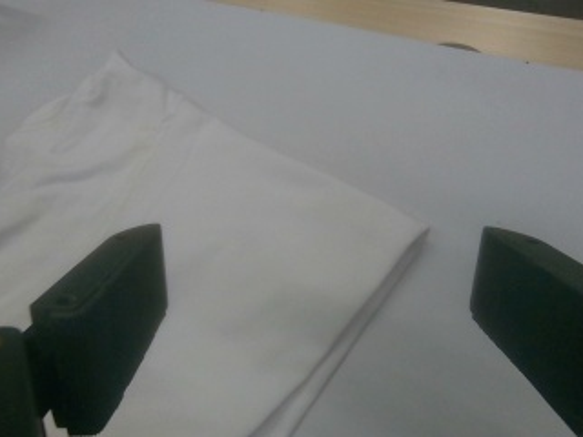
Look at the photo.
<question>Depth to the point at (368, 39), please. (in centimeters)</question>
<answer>28.3 centimeters</answer>
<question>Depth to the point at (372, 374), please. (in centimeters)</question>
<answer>15.0 centimeters</answer>
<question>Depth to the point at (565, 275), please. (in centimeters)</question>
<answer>7.4 centimeters</answer>
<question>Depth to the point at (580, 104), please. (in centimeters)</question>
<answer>22.4 centimeters</answer>
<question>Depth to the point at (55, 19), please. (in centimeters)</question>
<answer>35.9 centimeters</answer>
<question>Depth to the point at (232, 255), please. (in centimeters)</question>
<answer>18.8 centimeters</answer>
